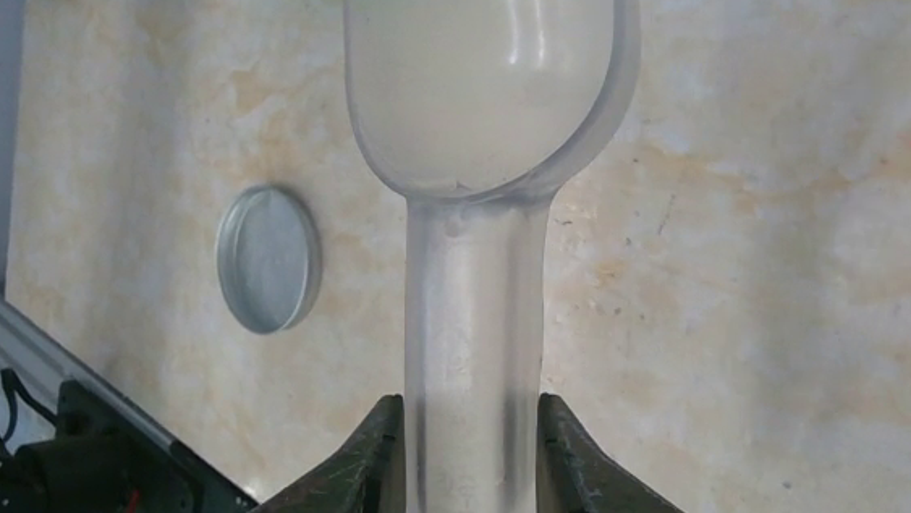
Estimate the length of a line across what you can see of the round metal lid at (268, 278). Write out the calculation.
Actual span ≈ 8.6 cm
Edge pixels: (268, 186), (268, 332)
Apparent span = 332 - 186 = 146 px
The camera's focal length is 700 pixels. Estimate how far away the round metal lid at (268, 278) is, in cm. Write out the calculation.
Depth = focal length * actual span / apparent span = 700 * 8.6 / 146 = 41.2 cm
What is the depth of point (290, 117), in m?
0.398
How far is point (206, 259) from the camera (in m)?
0.454
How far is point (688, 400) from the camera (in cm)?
27.1
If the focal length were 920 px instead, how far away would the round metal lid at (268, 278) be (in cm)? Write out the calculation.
Depth = focal length * actual span / apparent span = 920 * 8.6 / 146 = 54.2 cm
